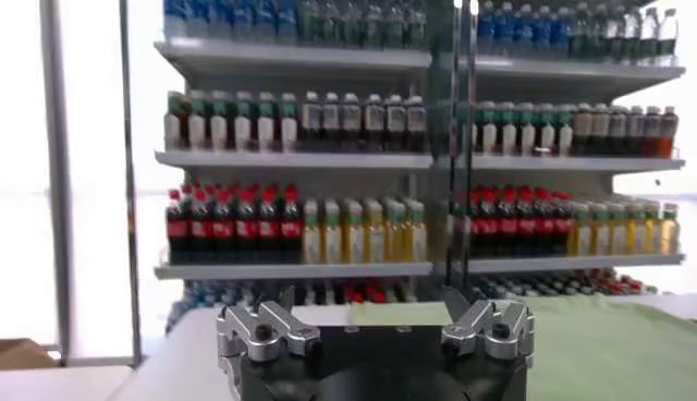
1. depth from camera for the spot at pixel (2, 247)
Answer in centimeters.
Looks like 163.0 centimeters.
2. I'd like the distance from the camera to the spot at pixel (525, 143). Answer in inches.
That's 49.8 inches.
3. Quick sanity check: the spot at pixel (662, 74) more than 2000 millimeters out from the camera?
No
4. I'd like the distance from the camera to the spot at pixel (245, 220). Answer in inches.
The spot at pixel (245, 220) sits about 44.5 inches away.
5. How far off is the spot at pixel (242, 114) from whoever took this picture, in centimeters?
114.0 centimeters.
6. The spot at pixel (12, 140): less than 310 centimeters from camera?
Yes
